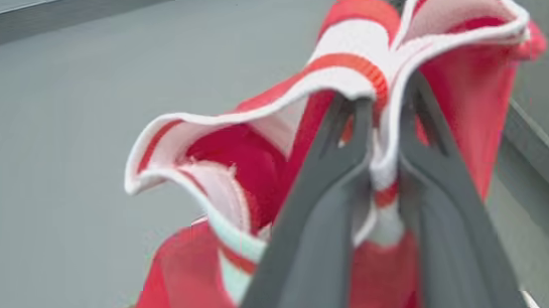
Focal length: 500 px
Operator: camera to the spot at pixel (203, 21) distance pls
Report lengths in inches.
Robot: 26.5 inches
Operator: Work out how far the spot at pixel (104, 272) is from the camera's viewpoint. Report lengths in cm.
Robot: 49.4 centimetres
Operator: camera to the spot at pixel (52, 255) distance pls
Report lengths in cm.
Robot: 50.3 centimetres
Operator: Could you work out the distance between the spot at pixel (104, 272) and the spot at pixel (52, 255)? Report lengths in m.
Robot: 0.050 metres
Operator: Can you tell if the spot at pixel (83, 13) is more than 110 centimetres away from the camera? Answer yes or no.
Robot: no
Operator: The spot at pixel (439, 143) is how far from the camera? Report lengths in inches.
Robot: 3.4 inches
